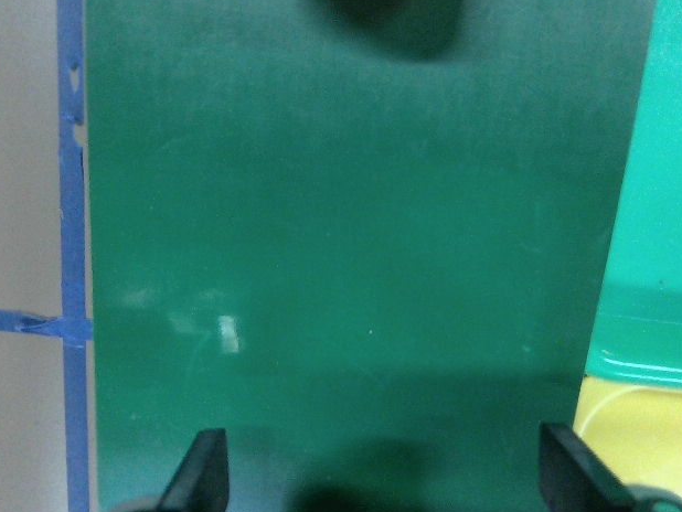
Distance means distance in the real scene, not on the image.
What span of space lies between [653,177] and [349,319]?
0.146m

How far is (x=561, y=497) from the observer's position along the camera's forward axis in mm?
132

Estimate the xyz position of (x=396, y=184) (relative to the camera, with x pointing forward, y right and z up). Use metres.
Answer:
(0.144, 0.016, 0.020)

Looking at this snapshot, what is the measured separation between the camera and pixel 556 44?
0.136 m

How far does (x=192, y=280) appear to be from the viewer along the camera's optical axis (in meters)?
0.149

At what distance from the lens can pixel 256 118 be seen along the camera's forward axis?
0.140 m

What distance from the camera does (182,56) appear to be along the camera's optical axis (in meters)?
0.135

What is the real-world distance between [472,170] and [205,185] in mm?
75

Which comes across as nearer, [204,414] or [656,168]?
[204,414]

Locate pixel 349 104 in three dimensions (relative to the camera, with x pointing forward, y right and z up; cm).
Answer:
(13.9, 0.2, 4.2)

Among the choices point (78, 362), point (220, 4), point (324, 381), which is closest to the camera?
point (220, 4)

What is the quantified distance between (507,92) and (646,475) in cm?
21.0

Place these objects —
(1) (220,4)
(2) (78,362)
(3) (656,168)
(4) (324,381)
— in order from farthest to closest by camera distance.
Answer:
(2) (78,362) > (3) (656,168) > (4) (324,381) > (1) (220,4)

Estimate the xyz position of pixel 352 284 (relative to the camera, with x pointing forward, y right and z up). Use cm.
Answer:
(15.1, 0.3, -0.8)

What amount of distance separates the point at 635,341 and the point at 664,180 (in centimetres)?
6.7

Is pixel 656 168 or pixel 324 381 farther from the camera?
pixel 656 168

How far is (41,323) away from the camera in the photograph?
0.225 meters

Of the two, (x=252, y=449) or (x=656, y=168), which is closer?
(x=252, y=449)

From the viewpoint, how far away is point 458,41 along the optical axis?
0.136m

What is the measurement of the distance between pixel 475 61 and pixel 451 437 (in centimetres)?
11.3

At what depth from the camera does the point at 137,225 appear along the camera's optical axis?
145 millimetres

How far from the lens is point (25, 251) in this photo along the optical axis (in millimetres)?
218

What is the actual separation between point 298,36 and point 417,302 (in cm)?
8.2
